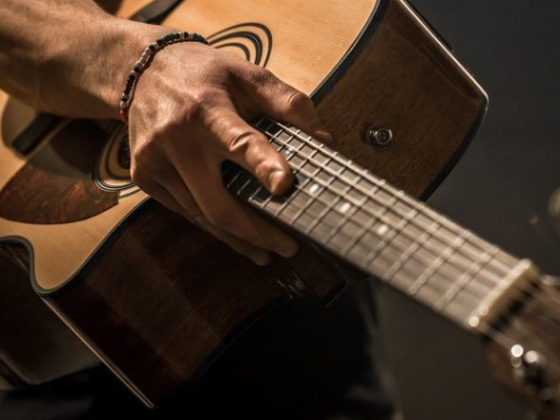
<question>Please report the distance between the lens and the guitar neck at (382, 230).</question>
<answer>0.788 m or so.</answer>
